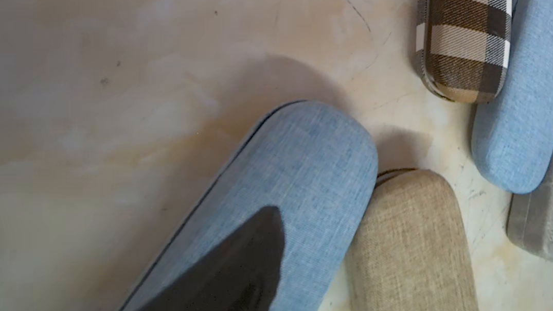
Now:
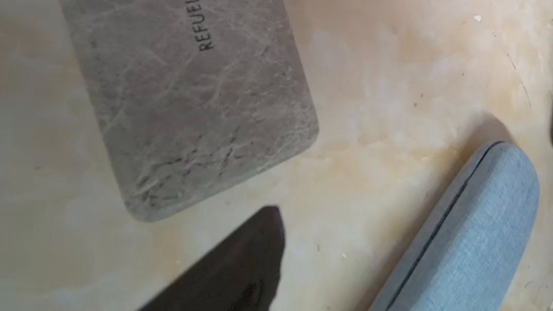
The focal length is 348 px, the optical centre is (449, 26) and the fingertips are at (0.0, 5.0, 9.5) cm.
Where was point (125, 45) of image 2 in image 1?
out of view
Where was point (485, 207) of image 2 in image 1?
[232, 215]
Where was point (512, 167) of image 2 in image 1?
[297, 139]
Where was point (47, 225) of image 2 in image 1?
out of view
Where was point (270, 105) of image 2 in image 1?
out of view
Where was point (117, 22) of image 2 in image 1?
out of view
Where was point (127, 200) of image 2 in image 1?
out of view
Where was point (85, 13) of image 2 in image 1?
out of view
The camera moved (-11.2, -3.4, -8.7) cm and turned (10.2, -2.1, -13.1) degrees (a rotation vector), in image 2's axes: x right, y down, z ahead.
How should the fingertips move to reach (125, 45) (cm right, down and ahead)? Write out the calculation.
Same point in image 1: out of view, so can't triangulate
Depth by eye ≈ 11.8 cm
Right of the camera = (x - centre x) · depth / focal length = (125 - 449) · 11.8 / 348 = -11.0 cm
Down from the camera = (y - centre y) · depth / focal length = (45 - 26) · 11.8 / 348 = 0.6 cm
From the fingertips = (right, down, depth) - fingertips = (-11.0, 0.6, 11.8) - (0.0, 5.0, 9.5) = (-11.0, -4.4, 2.3) cm
Would closing now pinch that exact spot? no
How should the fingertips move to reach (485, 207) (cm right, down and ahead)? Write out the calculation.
Same point in image 1: (232, 215)
Lens distortion: small
Without the rotation = (232, 215) rotated by (-10.2, 2.1, 13.1) degrees = (180, 237)
Parallax in x = 180 - 485 = -305 px
Pixels from centre = 180 - 449 = -269 px
Depth = (focal length · move right - pixels from centre · move ahead) / parallax = (348 · (-11.2) - (-269) · (-8.7)) / (-305) = (-3897.6 - 2340.3) / (-305) = -6237.9 / (-305) = 20.5 cm
Right of the camera ≈ 2.1 cm
Down from the camera ≈ 10.0 cm
From the fingertips = (right, down, depth) - fingertips = (2.1, 10.0, 20.5) - (0.0, 5.0, 9.5) = (2.1, 5.0, 11.0) cm
Would closing now pinch that exact spot? no
